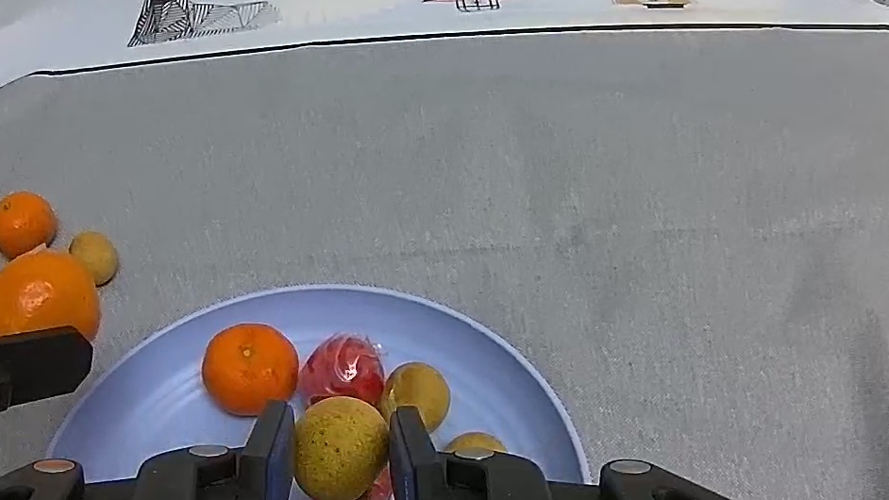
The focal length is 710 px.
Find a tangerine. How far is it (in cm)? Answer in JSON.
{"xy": [22, 221], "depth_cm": 35.8}
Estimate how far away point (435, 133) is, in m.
0.398
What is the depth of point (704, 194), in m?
0.333
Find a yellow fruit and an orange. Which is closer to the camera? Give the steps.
Yellow fruit: at (342, 433), depth ~ 13.4 cm
Orange: at (247, 361), depth ~ 26.8 cm
Compare the depths: 13.4 < 26.8
Closer: yellow fruit
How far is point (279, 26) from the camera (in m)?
0.517
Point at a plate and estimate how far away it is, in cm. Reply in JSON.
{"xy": [148, 404], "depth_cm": 28.2}
